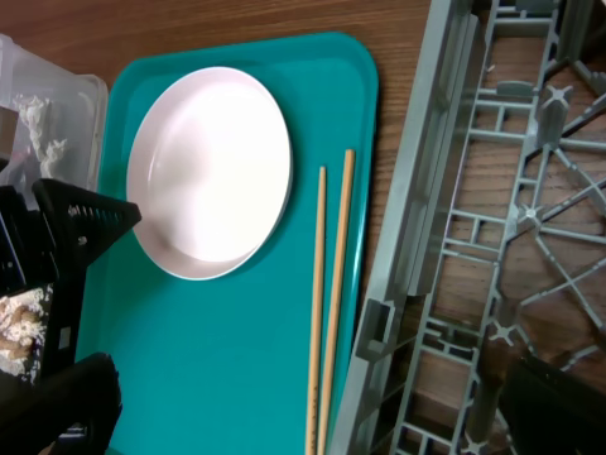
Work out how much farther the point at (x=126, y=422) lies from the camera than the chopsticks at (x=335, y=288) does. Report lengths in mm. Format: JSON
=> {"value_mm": 105}
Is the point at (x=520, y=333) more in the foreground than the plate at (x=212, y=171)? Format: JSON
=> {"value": true}
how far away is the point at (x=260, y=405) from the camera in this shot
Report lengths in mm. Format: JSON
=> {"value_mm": 334}
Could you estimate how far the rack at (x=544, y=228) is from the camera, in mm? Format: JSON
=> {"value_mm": 239}
